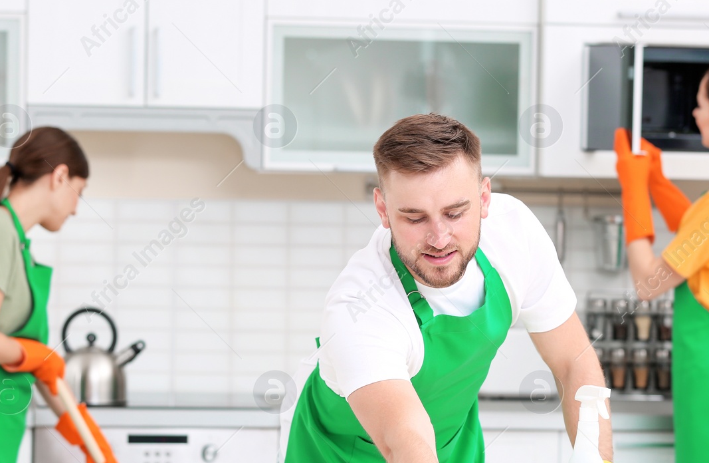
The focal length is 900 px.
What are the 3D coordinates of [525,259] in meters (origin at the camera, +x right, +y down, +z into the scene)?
(0.26, 0.04, 1.37)

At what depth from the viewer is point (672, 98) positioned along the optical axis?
2.42m

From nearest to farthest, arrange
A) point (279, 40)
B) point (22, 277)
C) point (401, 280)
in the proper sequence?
point (401, 280) → point (22, 277) → point (279, 40)

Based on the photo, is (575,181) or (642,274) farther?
(575,181)

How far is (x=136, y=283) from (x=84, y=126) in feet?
1.72

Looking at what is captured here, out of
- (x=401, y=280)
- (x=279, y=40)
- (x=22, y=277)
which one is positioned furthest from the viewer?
(x=279, y=40)

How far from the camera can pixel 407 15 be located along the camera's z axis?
2.51 m

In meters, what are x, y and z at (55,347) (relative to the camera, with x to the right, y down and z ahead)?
(-0.89, 0.35, 2.74)

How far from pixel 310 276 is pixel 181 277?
0.39m

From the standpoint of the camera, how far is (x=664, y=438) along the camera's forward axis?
2327 mm

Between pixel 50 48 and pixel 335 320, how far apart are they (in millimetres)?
1669

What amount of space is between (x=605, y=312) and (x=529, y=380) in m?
0.31

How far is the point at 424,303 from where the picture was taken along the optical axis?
1.26 metres

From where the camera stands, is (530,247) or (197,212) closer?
(530,247)

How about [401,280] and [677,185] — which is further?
[677,185]

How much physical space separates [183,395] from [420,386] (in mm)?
1550

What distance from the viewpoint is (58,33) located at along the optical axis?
2.51 m

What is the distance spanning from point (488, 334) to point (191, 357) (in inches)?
64.8

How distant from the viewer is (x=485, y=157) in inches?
99.4

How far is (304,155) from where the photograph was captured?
254 cm

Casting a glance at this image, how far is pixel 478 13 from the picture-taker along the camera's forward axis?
250cm

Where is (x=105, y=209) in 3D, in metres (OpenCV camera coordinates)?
(-0.76, -0.07, 2.80)

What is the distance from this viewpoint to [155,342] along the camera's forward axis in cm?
277
